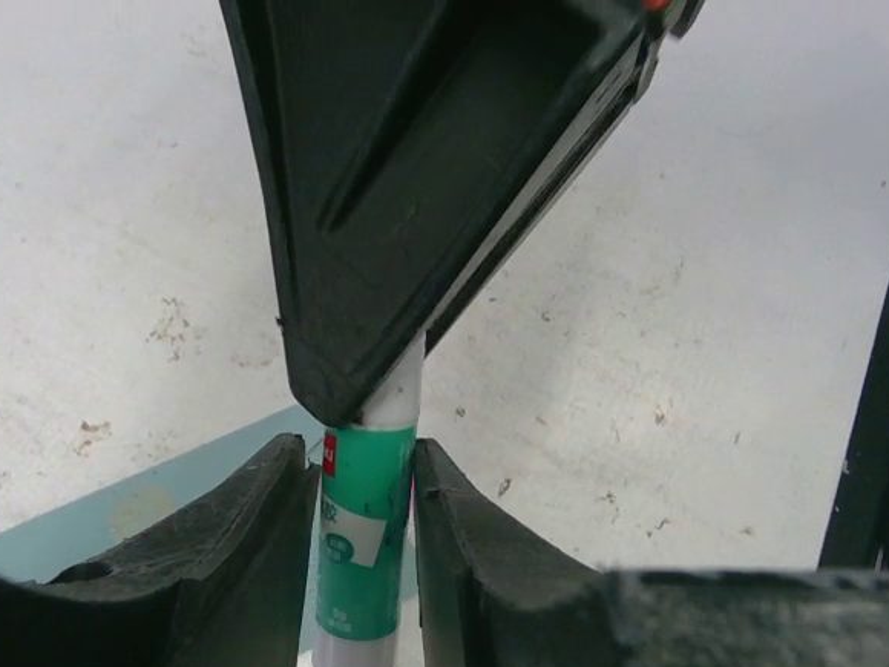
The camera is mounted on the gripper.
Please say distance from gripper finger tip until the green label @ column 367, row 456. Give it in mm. 20 mm
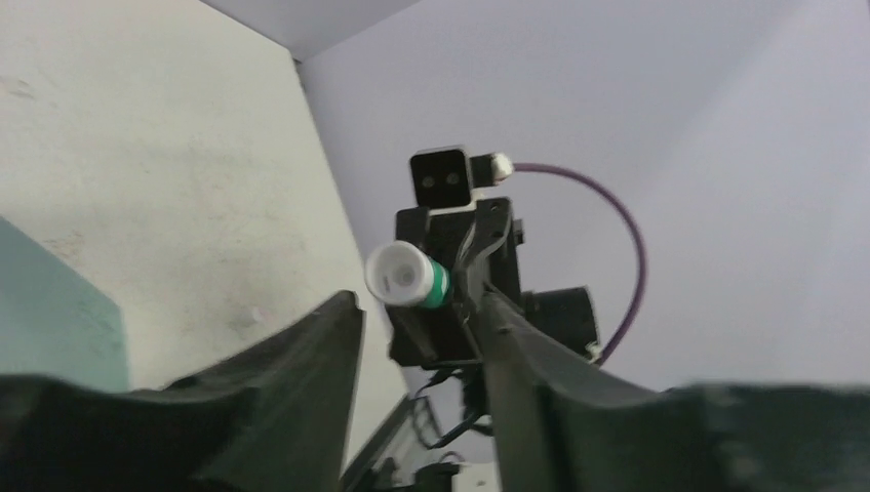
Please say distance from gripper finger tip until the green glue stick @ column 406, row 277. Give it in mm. 29 mm
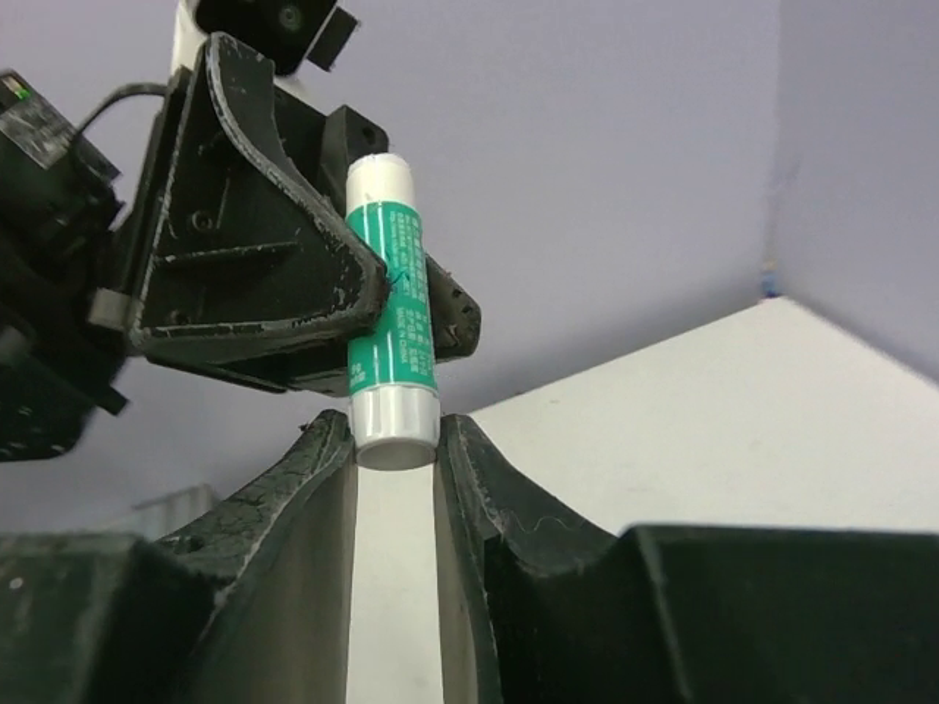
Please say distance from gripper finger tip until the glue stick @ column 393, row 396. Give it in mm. 22 mm
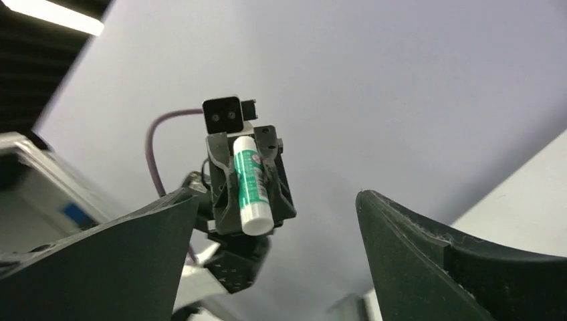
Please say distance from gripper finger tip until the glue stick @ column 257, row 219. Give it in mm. 37 mm
